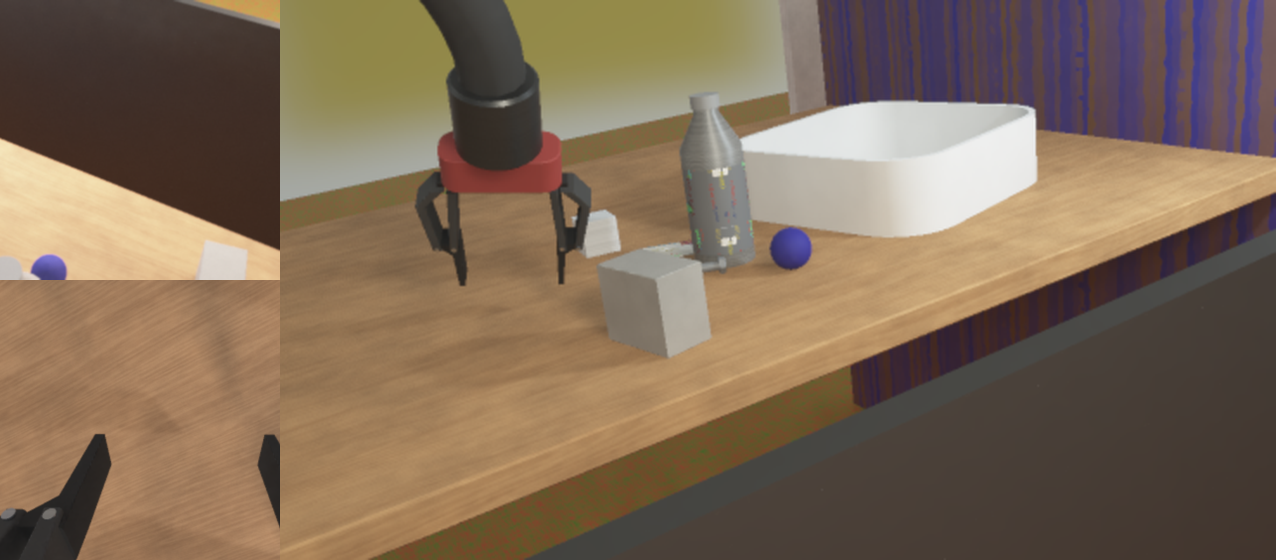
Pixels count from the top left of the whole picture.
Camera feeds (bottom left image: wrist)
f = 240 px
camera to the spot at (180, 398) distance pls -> approx. 16.8 centimeters
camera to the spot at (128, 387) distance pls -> approx. 18.0 centimeters
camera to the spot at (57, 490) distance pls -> approx. 20.9 centimeters
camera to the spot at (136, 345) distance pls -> approx. 17.5 centimeters
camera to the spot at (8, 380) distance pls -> approx. 21.3 centimeters
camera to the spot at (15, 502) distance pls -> approx. 22.3 centimeters
